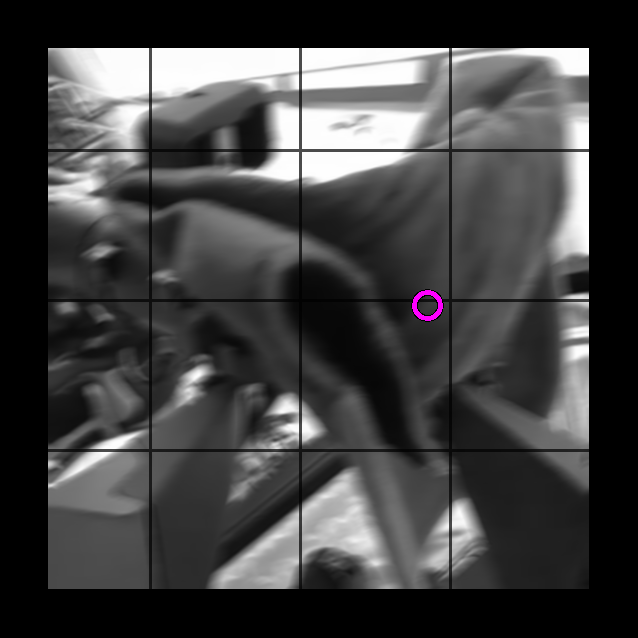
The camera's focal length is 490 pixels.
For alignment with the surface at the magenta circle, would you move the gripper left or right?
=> Right
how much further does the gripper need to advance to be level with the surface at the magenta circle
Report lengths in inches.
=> Roughly 0.6 inches
